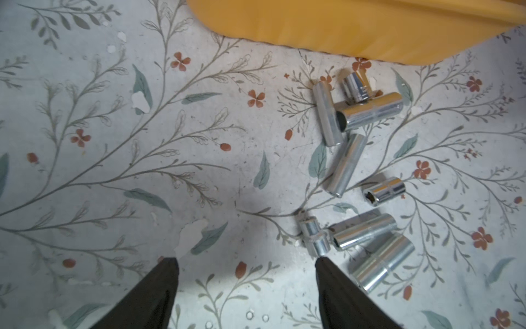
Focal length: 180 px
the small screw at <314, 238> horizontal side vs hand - Right.
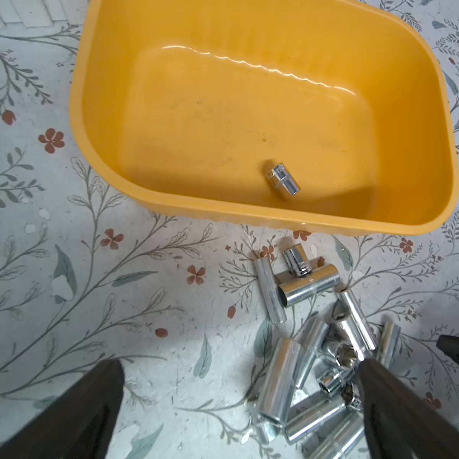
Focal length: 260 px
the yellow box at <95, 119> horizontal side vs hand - Left.
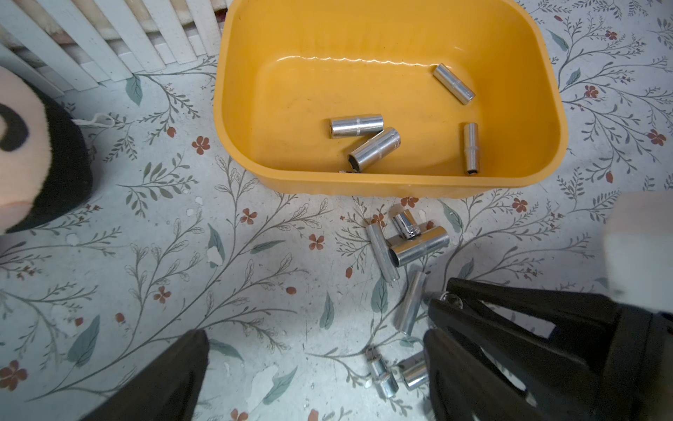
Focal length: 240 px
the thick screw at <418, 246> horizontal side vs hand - Right.
